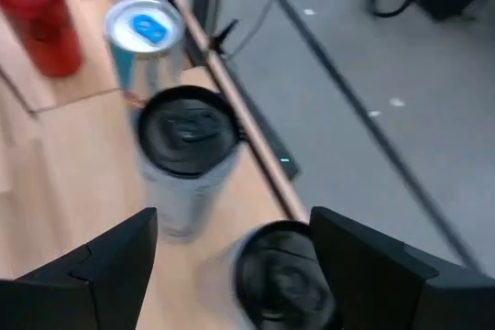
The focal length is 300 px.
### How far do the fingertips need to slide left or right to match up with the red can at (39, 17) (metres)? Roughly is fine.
Left: 0.18 m

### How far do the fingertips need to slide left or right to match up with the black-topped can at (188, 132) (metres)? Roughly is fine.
Left: 0.02 m

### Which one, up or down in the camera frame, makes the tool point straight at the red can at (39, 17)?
Up

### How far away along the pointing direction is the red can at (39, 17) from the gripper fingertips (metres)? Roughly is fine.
Approximately 0.23 m

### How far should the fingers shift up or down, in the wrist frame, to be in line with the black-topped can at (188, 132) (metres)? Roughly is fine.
Up: 0.02 m

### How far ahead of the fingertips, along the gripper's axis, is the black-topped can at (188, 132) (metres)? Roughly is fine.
Approximately 0.05 m

